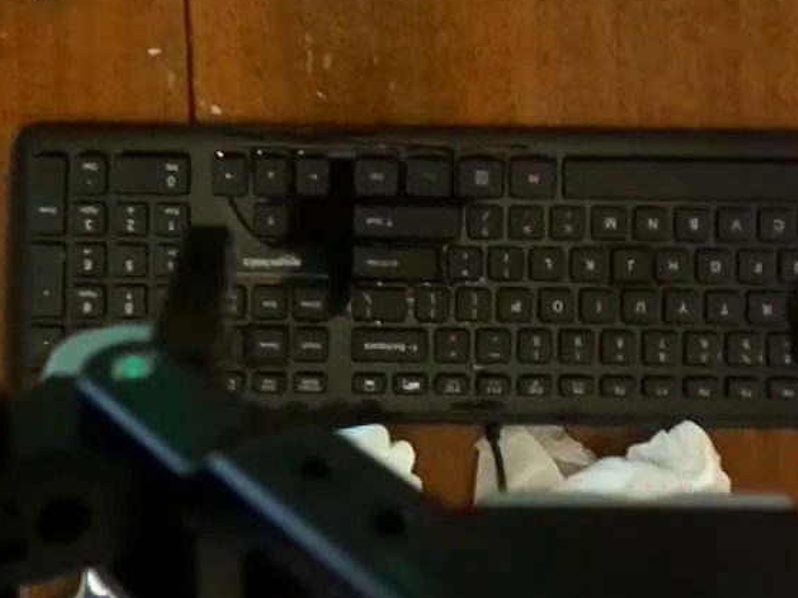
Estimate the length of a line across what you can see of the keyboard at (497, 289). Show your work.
Actual size ≈ 13.5 cm
Opposite edges: (496, 419), (499, 128)
Size in the image = √((499 − 496)² + (419 − 128)²) = 291 px
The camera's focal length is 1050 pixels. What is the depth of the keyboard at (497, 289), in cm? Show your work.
Distance from the camera = focal length × actual size ÷ size in the image = 1050 × 13.5 ÷ 291 = 48.7 cm
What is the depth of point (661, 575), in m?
0.087
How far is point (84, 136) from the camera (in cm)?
48.6
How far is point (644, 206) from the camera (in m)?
0.477
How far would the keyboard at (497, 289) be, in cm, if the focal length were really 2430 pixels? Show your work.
Distance from the camera = focal length × actual size ÷ size in the image = 2430 × 13.5 ÷ 291 = 112.7 cm
